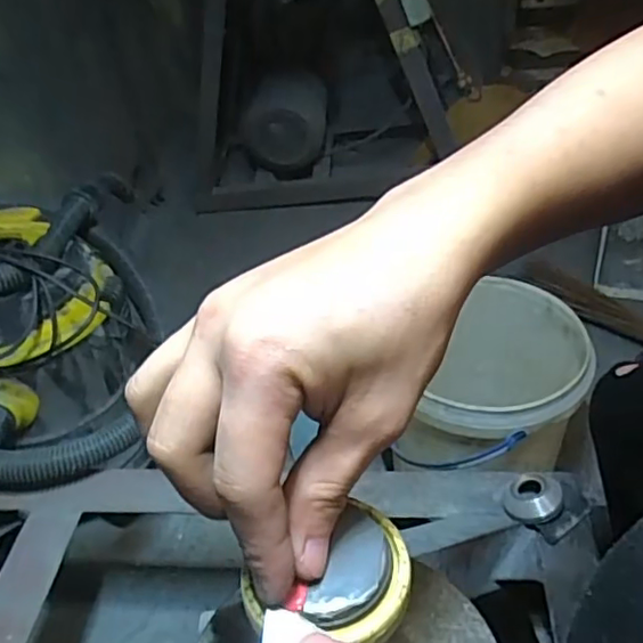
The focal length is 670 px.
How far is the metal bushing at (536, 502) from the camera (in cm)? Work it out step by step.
Opposite edges: (502, 499), (563, 499)
Actual span ≈ 6.5 cm
Apparent span = 563 − 502 = 61 px
Distance from the camera = focal length × actual span ÷ apparent span = 670 × 6.5 ÷ 61 = 71.4 cm
